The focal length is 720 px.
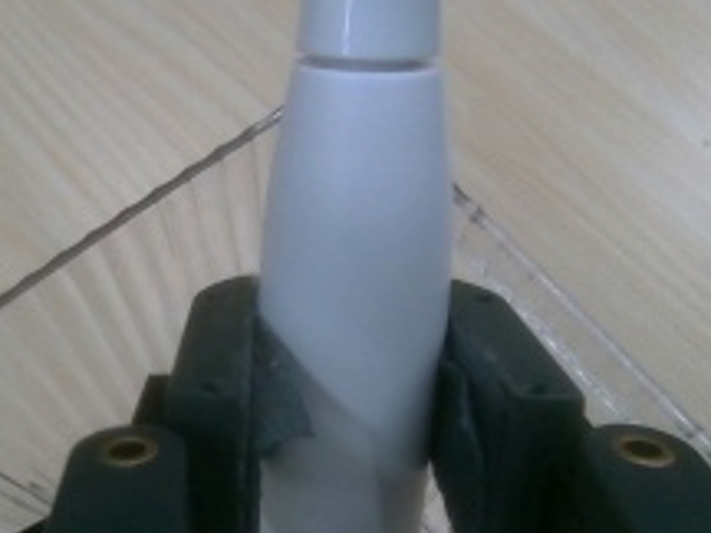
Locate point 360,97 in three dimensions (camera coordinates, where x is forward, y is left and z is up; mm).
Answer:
(81, 0, 19)

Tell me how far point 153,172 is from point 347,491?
183 millimetres

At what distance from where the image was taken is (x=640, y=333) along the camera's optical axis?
0.766 feet

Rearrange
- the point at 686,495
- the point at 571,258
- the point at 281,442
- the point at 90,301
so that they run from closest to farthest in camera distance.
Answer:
the point at 686,495, the point at 281,442, the point at 90,301, the point at 571,258

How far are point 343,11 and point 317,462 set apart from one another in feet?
0.178

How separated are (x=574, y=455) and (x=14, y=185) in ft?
0.731

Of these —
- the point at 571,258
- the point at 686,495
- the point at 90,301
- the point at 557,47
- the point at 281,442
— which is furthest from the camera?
the point at 557,47

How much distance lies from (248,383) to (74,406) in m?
0.150

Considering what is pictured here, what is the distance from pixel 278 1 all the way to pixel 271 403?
0.796ft

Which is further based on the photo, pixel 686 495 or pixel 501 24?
pixel 501 24

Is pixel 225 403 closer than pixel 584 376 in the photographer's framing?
Yes

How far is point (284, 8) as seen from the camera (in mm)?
293

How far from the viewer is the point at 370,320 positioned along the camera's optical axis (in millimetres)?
85

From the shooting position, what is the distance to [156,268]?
22.9 cm

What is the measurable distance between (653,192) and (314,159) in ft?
0.685

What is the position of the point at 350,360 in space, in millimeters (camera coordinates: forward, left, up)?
(86, 1, -11)

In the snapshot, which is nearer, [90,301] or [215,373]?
[215,373]

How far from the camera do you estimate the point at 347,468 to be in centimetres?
9.0

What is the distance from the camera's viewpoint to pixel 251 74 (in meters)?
0.274

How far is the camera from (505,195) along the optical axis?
0.255 meters

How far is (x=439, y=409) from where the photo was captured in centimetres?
9.3

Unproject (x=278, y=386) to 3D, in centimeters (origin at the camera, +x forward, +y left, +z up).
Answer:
(8.8, 1.0, -1.5)

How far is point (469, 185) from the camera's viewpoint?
256mm
